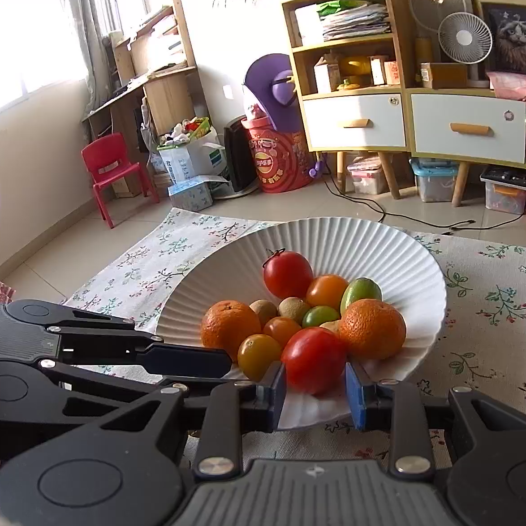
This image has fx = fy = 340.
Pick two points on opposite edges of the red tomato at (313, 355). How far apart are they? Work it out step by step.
Real size ~ 3.7 cm
Edge pixels: (307, 394), (319, 326)
Size in the image = sqrt((319 - 307)**2 + (394 - 326)**2) = 69 px
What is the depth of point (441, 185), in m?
1.04
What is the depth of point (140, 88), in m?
1.38
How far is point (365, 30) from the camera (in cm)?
76.6
